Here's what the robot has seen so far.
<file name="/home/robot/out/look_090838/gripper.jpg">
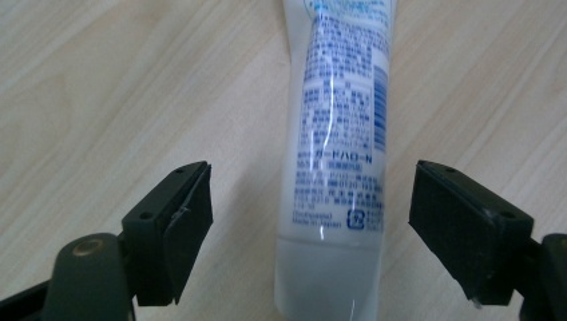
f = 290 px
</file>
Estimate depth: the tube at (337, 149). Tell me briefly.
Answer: It's roughly 0.096 meters from the lens.
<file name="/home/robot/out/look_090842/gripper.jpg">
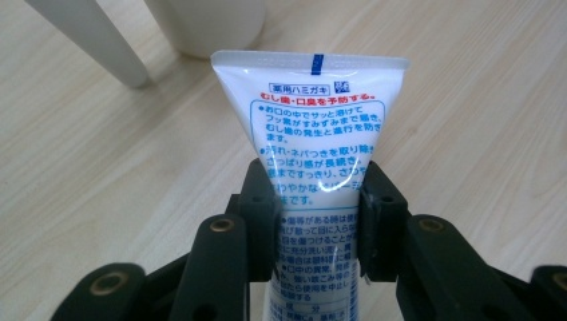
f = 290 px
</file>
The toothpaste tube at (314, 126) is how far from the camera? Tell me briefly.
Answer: Somewhere near 0.085 meters.
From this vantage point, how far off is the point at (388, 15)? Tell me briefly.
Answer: 0.205 meters, roughly.
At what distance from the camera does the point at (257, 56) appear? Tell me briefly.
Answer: Approximately 0.086 meters.
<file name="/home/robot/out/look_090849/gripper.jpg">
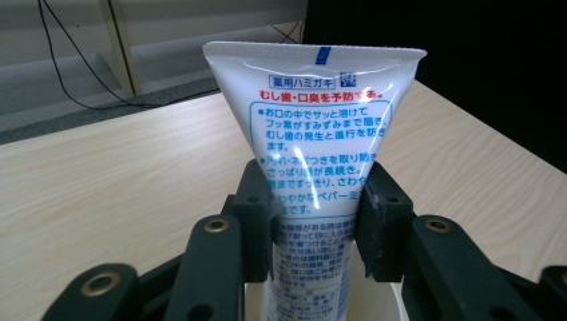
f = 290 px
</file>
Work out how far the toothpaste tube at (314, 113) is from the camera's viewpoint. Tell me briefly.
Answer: I'd say 0.084 meters.
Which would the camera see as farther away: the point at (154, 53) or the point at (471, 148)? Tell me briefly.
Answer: The more distant is the point at (154, 53).
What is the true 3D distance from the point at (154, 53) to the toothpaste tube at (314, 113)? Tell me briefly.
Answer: Roughly 1.865 meters.
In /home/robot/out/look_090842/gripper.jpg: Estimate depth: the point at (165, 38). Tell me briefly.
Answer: About 0.193 meters from the camera.
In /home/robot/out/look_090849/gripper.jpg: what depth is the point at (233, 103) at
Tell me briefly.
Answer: I'd say 0.087 meters.
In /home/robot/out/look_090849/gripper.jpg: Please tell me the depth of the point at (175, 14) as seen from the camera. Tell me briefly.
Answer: Estimated at 1.300 meters.
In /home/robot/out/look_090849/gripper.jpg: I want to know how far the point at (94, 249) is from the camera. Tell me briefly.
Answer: It's about 0.228 meters away.
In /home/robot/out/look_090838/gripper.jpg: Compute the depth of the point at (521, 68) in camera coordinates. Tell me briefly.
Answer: I'd estimate 0.142 meters.
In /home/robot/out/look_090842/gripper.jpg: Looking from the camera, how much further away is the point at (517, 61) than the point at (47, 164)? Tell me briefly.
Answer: That's about 0.031 meters.
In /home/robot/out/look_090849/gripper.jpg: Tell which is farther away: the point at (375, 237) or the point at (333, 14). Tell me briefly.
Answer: Probably the point at (333, 14).
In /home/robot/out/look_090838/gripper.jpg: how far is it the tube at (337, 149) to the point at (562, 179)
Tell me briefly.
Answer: ~0.122 meters
